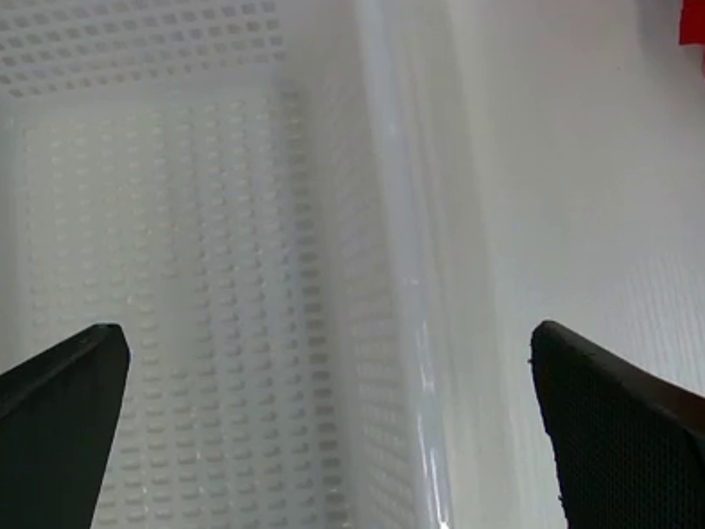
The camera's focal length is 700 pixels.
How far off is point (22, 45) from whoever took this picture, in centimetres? 35.9 cm.
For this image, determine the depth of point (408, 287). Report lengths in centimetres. 29.4 cm.
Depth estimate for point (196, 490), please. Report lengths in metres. 0.387 m.
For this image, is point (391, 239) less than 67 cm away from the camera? Yes.
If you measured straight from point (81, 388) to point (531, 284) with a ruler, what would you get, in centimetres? 31.2 cm.
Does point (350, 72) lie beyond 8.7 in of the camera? Yes.
